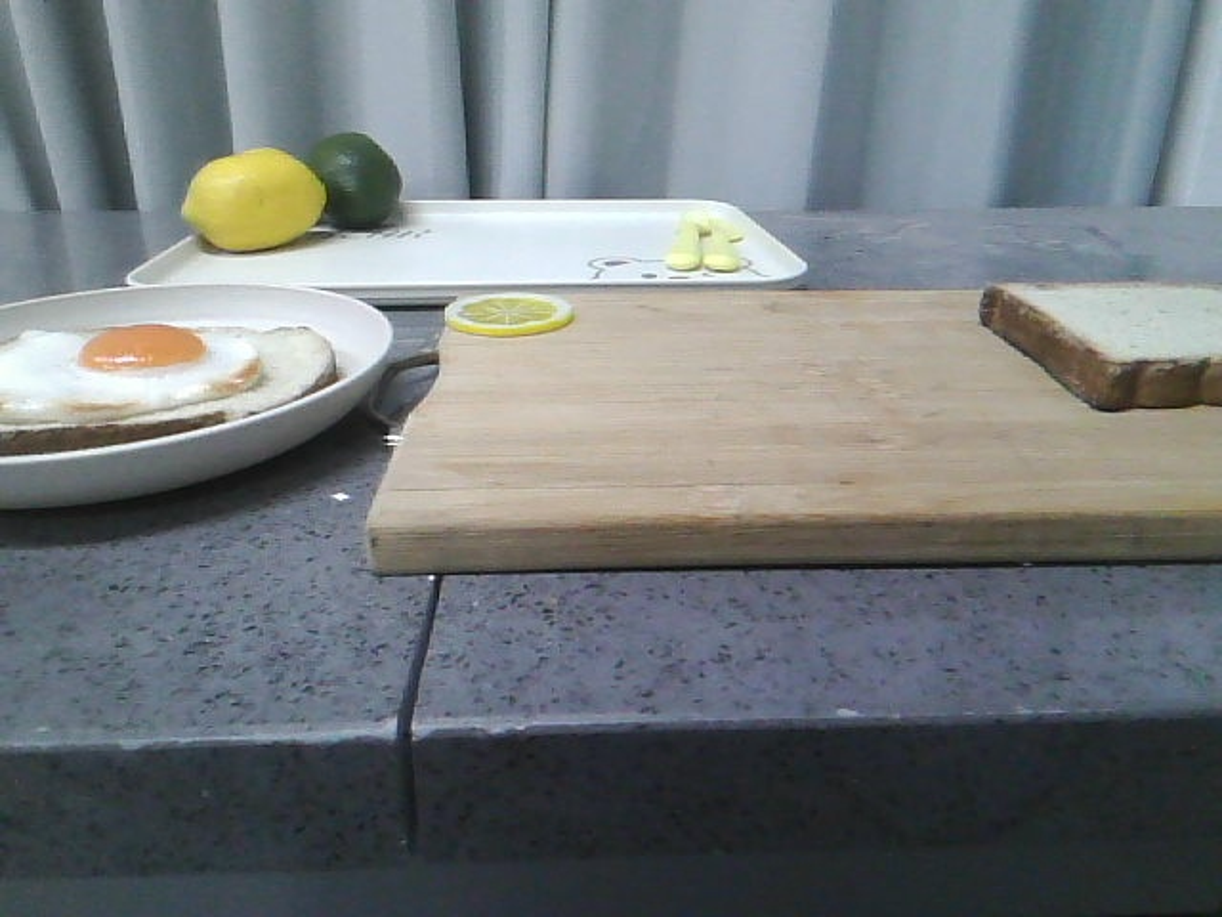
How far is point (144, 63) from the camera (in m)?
0.755
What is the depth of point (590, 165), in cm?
79.1
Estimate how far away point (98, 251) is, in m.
0.800
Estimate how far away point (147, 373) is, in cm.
33.4
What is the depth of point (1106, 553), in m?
0.263
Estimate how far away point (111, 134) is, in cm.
86.0
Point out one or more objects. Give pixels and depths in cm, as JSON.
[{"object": "white bread slice", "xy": [1116, 363], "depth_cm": 32.1}, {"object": "white round plate", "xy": [168, 461], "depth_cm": 27.6}, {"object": "fried egg", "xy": [126, 363], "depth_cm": 33.3}, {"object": "yellow lemon", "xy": [247, 199], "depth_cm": 58.9}, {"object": "grey curtain", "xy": [107, 106], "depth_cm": 85.3}, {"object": "lemon slice", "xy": [547, 314], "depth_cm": 41.4}]
